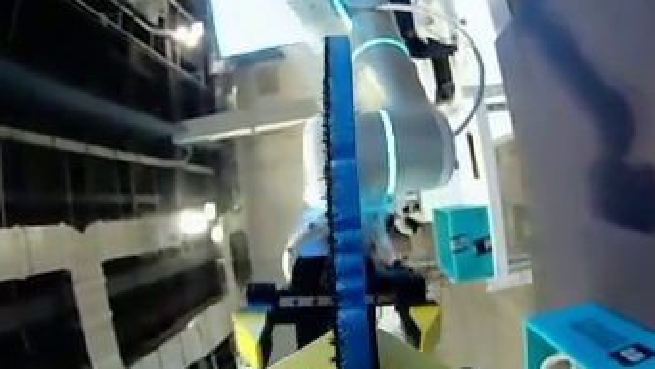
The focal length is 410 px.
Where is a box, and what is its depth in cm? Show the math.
Position in the image: (463, 225)
Edge pixels: (459, 206), (466, 280)
Span in the image = √((466 - 459)² + (280 - 206)²) = 74 px
Real span ≈ 29.2 cm
Distance from the camera = focal length · real span / span in the image = 410 · 29.2 / 74 = 161.8 cm
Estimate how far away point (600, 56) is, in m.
0.533
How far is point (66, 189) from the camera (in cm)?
464.8
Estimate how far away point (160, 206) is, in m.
6.719
